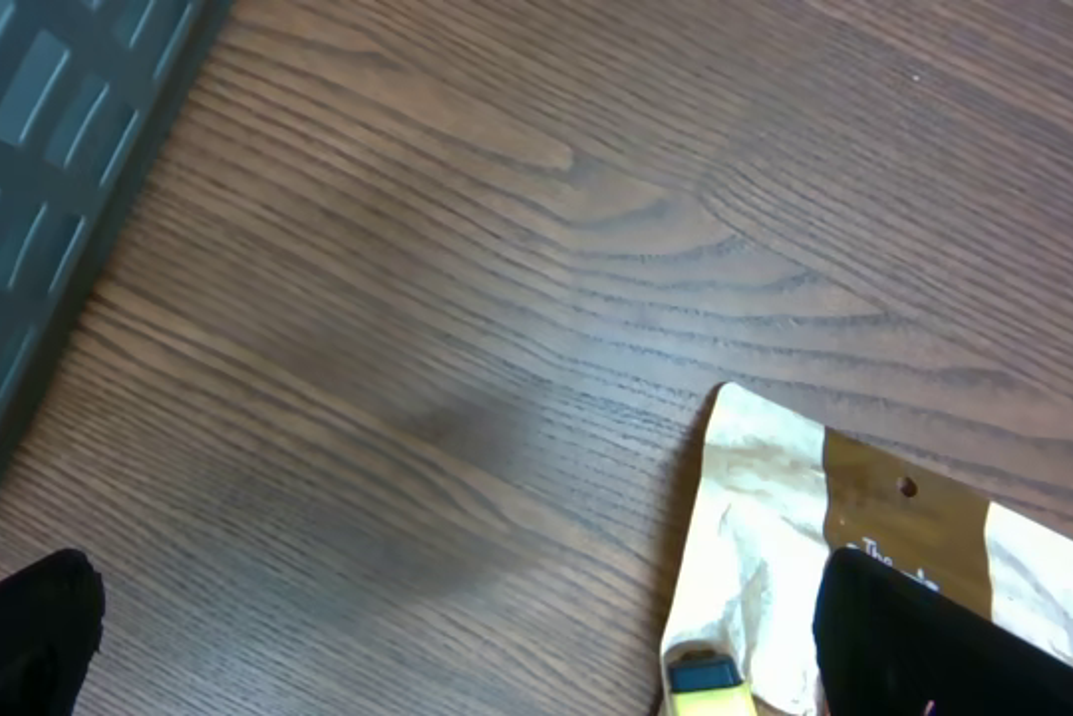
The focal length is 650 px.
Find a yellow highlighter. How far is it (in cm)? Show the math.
Position in the image: (696, 685)
Edge pixels: (666, 684), (746, 684)
Size in the image = 746 - 666 = 80 px
Real size ≈ 2.5 cm
Distance = focal length · real size / size in the image = 650 · 2.5 / 80 = 20.3 cm
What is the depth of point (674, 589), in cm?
24.1
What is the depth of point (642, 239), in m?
0.240
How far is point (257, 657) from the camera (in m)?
0.240
